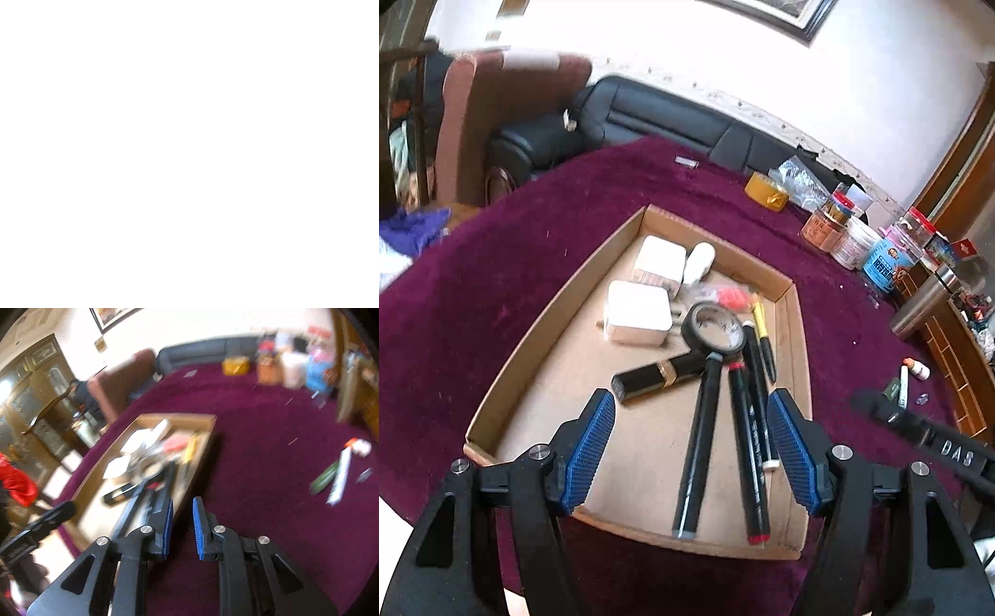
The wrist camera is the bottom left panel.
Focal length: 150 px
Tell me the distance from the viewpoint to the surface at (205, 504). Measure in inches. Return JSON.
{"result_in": 7.5}
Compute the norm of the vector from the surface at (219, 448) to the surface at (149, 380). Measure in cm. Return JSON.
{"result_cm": 153.2}
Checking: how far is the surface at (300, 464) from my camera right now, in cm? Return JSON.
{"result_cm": 17.7}
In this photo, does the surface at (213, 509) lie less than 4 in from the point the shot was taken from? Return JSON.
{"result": false}
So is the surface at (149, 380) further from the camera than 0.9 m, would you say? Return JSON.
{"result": true}
